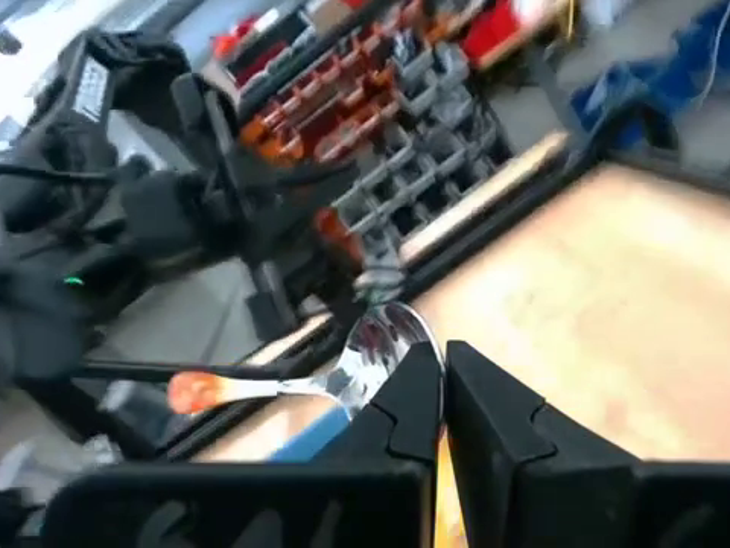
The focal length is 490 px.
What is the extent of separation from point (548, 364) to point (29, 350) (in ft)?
1.18

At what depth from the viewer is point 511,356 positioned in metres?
0.43

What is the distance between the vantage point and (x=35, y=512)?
742 mm

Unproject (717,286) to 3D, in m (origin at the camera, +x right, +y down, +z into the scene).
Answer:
(0.252, 0.009, 0.338)

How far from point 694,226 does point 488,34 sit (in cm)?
190.1

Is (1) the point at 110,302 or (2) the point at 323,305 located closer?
(1) the point at 110,302

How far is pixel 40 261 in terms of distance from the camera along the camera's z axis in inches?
11.63

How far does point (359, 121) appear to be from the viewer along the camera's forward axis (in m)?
2.15

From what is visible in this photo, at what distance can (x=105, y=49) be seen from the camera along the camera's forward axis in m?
0.47

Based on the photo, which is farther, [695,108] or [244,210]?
[695,108]

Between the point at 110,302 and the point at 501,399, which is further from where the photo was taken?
the point at 110,302

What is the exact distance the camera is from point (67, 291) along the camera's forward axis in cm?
28.6

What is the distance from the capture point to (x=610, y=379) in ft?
1.12

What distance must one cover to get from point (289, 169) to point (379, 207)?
6.276 feet

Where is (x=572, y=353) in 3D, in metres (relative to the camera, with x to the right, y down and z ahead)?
(0.166, 0.064, 0.385)

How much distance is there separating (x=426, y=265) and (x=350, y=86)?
1659mm

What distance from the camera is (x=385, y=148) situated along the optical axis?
7.157 feet

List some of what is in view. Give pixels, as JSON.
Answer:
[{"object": "spoon", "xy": [374, 349]}]
